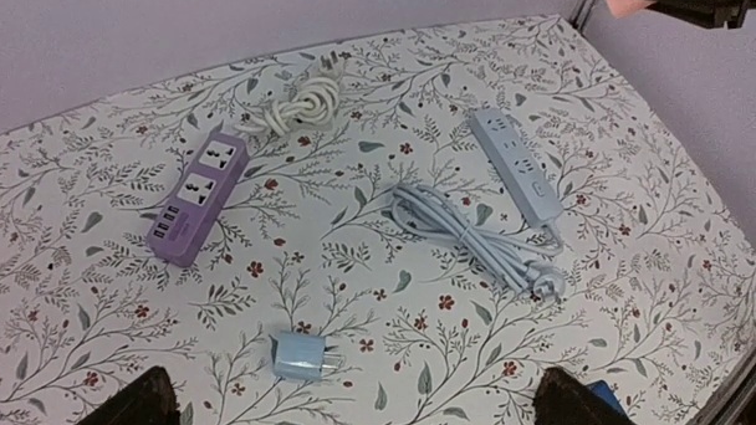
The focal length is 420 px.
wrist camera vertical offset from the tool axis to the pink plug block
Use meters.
0.100m up
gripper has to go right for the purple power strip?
no
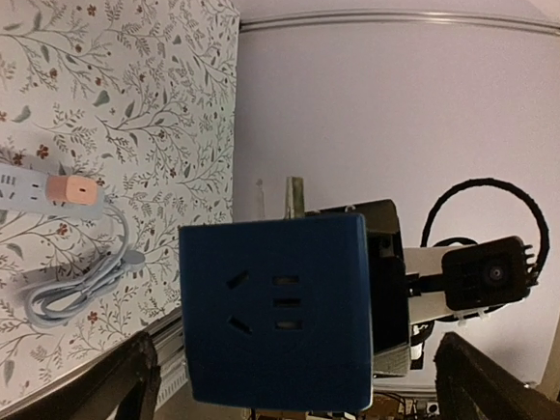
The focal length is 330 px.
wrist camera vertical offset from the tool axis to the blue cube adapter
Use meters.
0.024m up
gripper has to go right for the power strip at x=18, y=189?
no
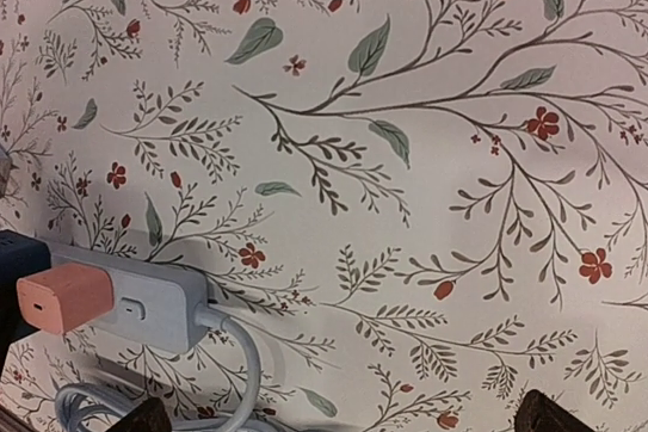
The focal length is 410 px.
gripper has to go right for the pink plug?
no
